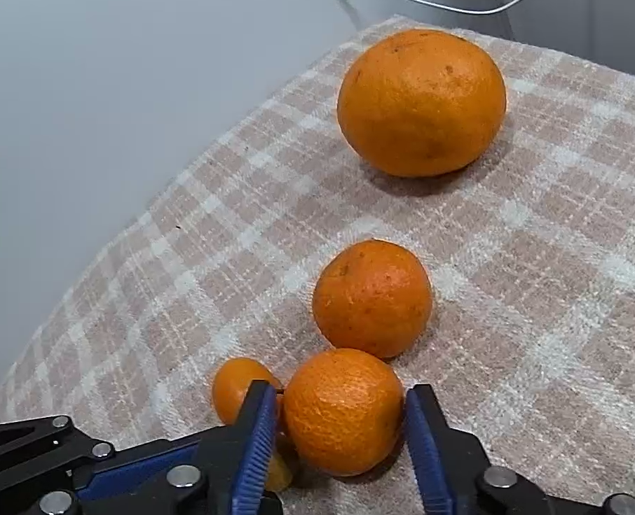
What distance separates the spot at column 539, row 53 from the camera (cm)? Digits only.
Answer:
20.5
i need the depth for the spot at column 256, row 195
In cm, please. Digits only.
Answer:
23.5
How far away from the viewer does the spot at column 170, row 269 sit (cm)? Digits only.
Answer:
22.8
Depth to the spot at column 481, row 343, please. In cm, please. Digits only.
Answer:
13.0
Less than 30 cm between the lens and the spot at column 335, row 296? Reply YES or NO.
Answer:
YES
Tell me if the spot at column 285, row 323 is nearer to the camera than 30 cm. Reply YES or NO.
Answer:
YES
